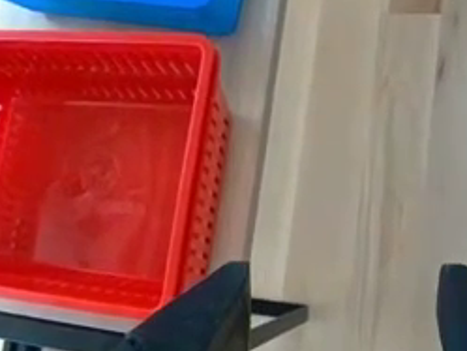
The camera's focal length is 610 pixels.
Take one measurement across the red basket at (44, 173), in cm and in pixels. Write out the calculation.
Real size ≈ 11.6 cm
Edge pixels: (26, 301), (70, 33)
Size in pixels = √((70 − 26)² + (301 − 33)²) = 272 px
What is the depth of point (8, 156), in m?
0.32
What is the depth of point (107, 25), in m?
0.33
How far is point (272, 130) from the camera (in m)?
0.46
